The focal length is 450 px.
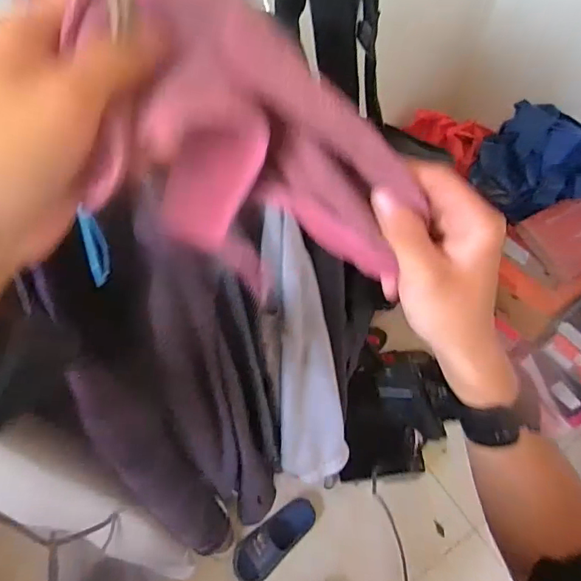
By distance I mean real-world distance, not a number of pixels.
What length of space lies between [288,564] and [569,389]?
36.66 inches

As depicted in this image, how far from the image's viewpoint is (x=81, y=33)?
0.175m

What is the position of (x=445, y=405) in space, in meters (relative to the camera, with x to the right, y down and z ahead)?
(0.107, 0.077, 0.330)

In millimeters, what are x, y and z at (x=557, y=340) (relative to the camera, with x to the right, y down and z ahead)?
(768, 131, 1369)

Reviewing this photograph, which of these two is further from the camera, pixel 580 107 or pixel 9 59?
pixel 580 107

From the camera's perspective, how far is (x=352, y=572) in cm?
134.0

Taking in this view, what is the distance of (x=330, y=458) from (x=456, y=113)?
1430mm

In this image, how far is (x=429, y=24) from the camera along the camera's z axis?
1612mm

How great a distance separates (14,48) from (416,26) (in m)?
1.841

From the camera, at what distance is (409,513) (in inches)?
50.31

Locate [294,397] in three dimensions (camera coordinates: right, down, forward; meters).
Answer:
(0.003, 0.134, 0.605)

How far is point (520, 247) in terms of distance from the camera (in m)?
1.306

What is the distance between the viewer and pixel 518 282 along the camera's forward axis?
1383 millimetres

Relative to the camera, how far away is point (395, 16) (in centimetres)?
165.4

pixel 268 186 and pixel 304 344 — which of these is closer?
pixel 268 186

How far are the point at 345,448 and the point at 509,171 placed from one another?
0.932 m

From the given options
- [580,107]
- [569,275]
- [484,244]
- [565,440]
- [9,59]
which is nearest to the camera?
[9,59]

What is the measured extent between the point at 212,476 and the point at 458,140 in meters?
1.251

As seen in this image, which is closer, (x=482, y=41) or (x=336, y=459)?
(x=336, y=459)

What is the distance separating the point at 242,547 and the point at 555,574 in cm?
112.0

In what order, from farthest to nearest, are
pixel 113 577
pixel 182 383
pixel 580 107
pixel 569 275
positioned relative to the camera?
1. pixel 580 107
2. pixel 569 275
3. pixel 113 577
4. pixel 182 383

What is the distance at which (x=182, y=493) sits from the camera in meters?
0.553

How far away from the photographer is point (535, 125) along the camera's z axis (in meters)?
1.251
